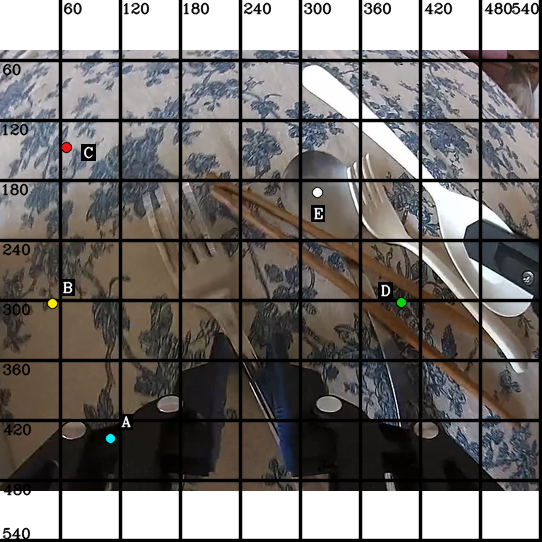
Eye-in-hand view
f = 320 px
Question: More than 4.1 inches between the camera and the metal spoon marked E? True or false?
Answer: true

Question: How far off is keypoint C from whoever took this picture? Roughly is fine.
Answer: Maybe 7 inches.

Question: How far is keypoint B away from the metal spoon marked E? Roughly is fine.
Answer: Close to 6 inches.

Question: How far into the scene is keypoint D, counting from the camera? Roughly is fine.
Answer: Keypoint D sits about 6 inches away.

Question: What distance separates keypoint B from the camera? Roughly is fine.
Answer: The camera is 5 inches from keypoint B.

